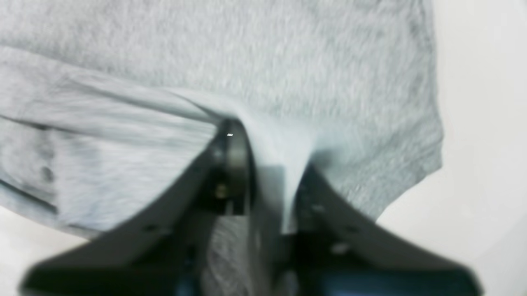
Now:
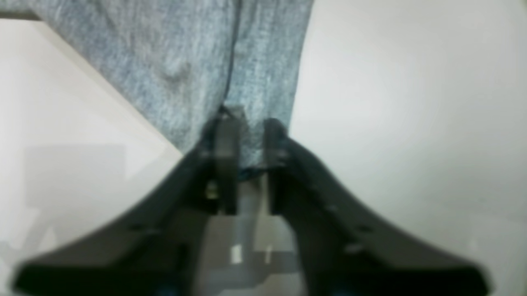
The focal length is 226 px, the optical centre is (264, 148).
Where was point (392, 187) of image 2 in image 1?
out of view
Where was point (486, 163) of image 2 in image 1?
out of view
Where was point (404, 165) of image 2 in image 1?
out of view
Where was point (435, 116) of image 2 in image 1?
out of view
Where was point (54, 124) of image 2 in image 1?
out of view
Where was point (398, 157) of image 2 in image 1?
out of view
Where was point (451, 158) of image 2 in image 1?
out of view
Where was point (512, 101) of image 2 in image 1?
out of view
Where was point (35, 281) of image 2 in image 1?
on the gripper
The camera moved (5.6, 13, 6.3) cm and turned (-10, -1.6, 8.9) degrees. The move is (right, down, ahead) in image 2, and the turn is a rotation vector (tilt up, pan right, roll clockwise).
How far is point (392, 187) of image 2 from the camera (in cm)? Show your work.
Same point in image 1: out of view, so can't triangulate
Depth by eye ≈ 13.7 cm
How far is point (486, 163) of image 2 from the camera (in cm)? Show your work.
Same point in image 1: out of view, so can't triangulate
Depth by eye ≈ 14.2 cm
